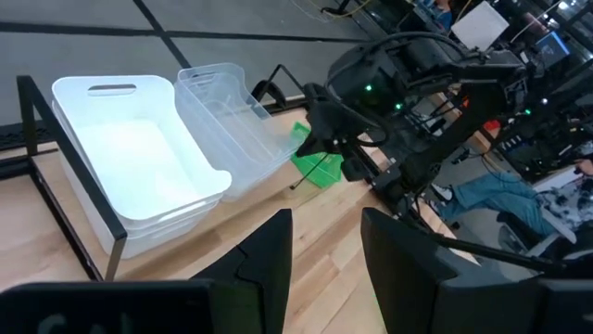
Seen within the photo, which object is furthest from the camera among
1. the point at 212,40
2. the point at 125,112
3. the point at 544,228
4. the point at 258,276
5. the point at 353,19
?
the point at 353,19

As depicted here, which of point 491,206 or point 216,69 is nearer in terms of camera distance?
point 216,69

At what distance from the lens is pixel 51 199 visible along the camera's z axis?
1.287 ft

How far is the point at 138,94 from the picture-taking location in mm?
416

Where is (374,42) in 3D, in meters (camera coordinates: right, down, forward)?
(0.100, -0.170, 0.398)

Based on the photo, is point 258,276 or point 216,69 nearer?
point 258,276

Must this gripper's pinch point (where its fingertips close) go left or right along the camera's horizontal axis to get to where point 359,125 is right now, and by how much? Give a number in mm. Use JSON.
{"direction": "right", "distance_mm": 78}

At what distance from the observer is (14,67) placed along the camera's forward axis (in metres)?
1.416

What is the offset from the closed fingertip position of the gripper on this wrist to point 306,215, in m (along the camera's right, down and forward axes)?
(0.005, 0.080, 0.549)

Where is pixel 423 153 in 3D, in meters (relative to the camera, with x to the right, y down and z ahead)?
(0.310, -0.041, 0.746)

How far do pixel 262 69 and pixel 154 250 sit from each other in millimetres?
2426

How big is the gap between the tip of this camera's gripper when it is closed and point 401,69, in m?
0.362

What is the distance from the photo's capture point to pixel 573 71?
262.5cm

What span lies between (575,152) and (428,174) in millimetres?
2739

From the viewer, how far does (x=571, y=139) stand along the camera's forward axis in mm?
2594

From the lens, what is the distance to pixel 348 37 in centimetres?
443.9

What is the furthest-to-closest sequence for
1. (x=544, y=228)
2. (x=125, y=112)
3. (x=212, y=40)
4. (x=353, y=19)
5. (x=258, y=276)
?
(x=353, y=19)
(x=212, y=40)
(x=544, y=228)
(x=125, y=112)
(x=258, y=276)

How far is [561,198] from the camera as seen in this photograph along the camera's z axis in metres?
2.131

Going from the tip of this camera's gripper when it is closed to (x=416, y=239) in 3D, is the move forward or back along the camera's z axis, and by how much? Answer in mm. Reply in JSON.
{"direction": "back", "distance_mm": 31}

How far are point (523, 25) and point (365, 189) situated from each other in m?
3.314

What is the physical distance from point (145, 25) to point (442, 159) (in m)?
2.246

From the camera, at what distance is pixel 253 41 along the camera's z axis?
2.823m

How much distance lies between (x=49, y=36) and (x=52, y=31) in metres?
0.062

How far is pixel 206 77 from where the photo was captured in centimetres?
49.6

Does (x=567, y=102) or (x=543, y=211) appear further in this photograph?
(x=567, y=102)

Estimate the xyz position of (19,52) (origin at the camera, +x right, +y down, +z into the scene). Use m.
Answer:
(-1.381, -0.581, 1.471)

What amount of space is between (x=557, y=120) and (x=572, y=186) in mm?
864
